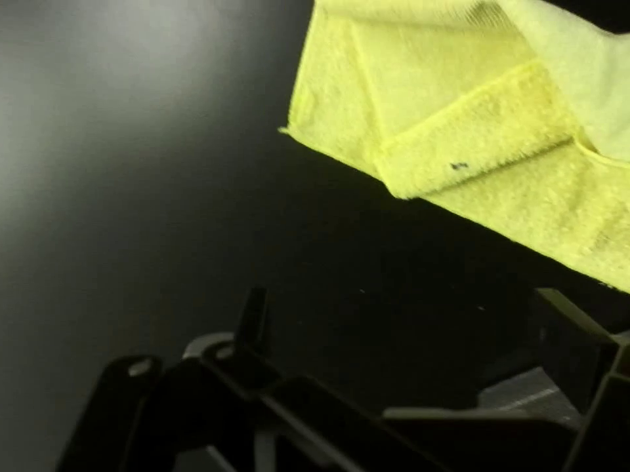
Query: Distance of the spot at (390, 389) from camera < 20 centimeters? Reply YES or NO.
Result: NO
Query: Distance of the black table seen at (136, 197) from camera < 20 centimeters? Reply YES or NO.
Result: NO
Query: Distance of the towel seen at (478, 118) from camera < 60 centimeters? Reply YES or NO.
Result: YES
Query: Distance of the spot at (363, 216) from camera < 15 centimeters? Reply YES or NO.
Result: NO
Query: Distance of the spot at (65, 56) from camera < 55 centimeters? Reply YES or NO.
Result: YES
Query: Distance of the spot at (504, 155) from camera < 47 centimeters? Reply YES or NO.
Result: YES
